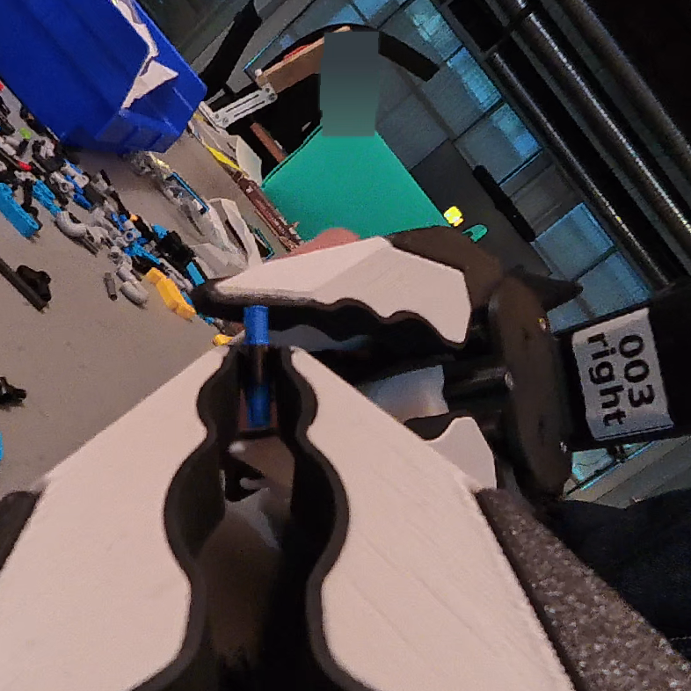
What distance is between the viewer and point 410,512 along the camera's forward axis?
9.0 centimetres

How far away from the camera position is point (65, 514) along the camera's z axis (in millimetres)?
84

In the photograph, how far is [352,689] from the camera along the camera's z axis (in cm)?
6.6

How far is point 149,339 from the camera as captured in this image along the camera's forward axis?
0.43m

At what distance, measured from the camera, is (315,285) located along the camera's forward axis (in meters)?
0.16

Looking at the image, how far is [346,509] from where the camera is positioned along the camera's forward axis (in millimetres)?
90

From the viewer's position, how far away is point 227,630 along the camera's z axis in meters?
0.28

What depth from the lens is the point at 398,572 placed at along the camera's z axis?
80 mm
